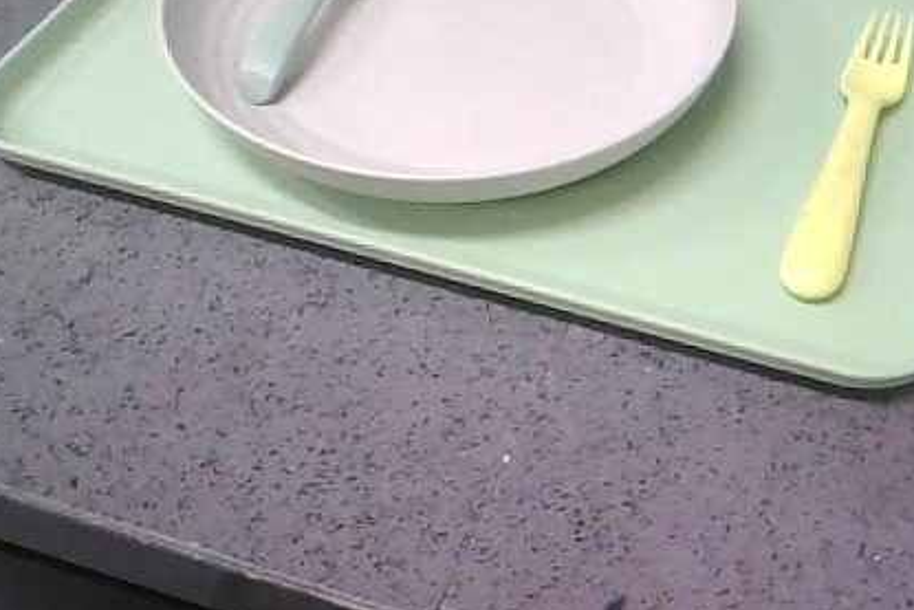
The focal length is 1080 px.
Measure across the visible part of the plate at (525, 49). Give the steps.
Real size ≈ 20.7 cm
Edges: (168, 59), (721, 59)
Size in pixels = 721 - 168 = 553 px
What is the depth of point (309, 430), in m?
0.346
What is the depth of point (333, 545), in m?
0.321
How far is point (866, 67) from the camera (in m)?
0.449
